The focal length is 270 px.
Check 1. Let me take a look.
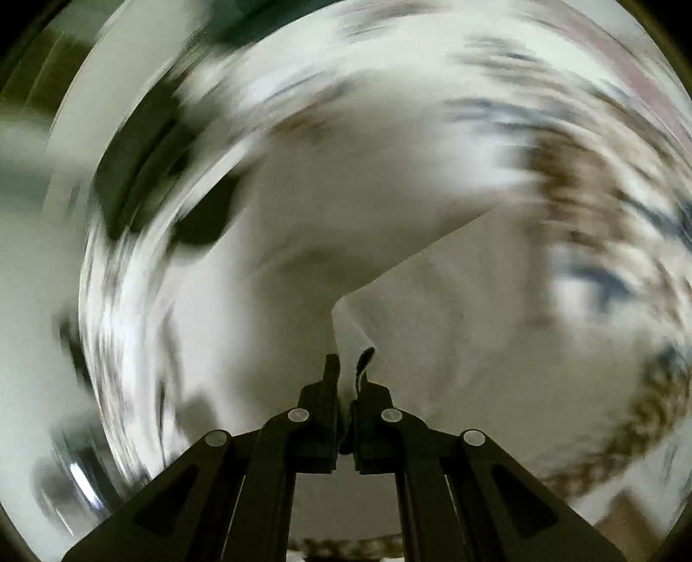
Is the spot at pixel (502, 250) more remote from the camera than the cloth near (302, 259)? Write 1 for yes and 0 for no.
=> 0
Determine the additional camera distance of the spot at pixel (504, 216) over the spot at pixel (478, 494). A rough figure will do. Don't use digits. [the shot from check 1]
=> eleven centimetres
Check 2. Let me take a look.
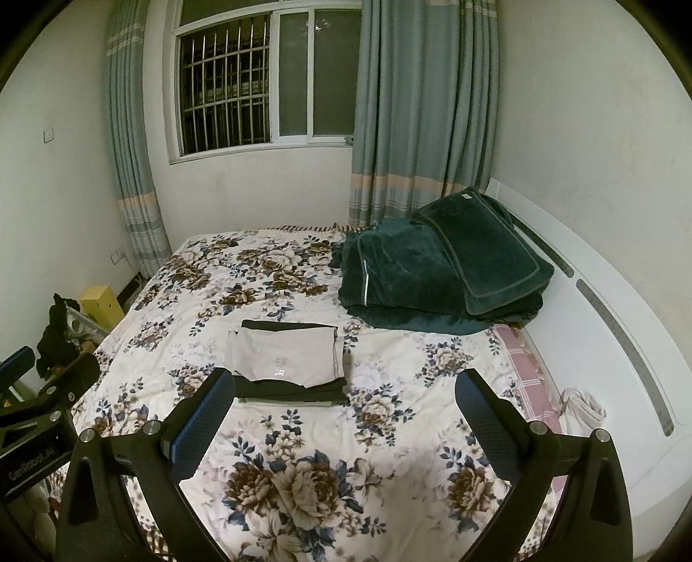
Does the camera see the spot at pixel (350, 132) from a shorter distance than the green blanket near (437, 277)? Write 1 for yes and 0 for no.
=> 0
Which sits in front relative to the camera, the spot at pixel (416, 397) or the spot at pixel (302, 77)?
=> the spot at pixel (416, 397)
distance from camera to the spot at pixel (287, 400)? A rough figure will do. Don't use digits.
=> sixty-five centimetres
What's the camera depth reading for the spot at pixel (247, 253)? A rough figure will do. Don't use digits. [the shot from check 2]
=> one hundred thirty-three centimetres
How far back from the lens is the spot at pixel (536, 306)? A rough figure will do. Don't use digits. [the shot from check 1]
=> fourteen centimetres
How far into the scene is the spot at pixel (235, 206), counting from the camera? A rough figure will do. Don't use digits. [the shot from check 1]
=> twenty-five centimetres
